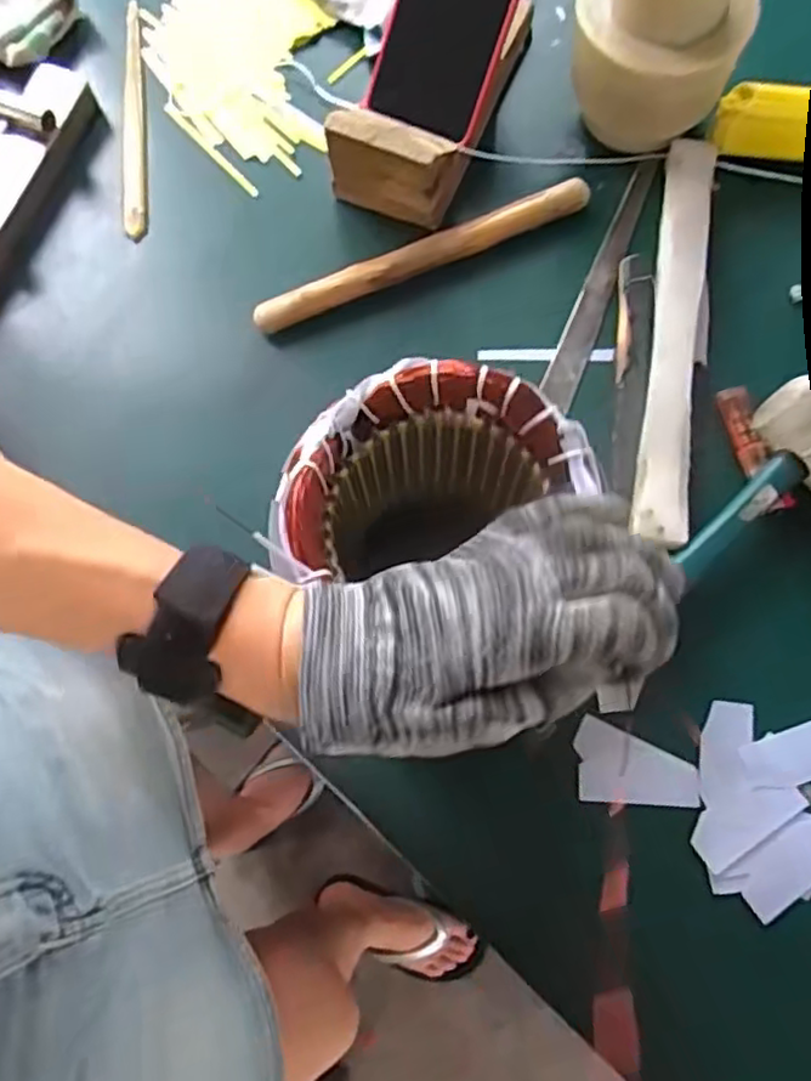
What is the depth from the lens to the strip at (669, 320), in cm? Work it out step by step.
Edge pixels: (687, 138), (658, 543)
Physical size across the line of sight: about 26.7 cm
Size in pixels = sqrt((687 - 658)^2 + (543 - 138)^2) = 406 px
Focal length: about 770 px
Distance from the camera = focal length * physical size / size in pixels = 770 * 26.7 / 406 = 50.6 cm
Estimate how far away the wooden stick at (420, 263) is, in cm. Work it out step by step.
Edge pixels: (253, 324), (590, 189)
Physical size across the line of sight: about 25.6 cm
Size in pixels = sqrt((590 - 253)^2 + (324 - 189)^2) = 363 px
Distance from the camera = focal length * physical size / size in pixels = 770 * 25.6 / 363 = 54.3 cm
